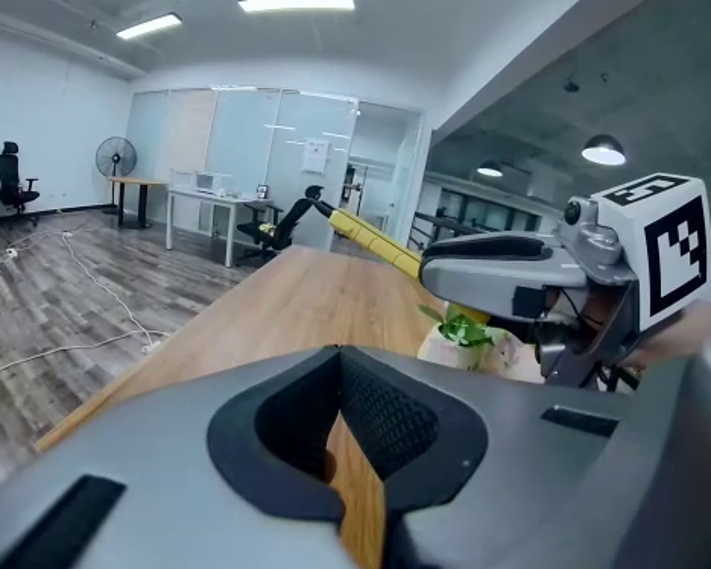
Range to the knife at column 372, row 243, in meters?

From the viewpoint of this photo, the knife at column 372, row 243 is 0.18 m away.

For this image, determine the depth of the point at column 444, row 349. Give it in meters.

The depth of the point at column 444, row 349 is 0.40 m.

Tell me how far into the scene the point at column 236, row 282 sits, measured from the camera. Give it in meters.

The camera is separated from the point at column 236, row 282 by 2.15 m.

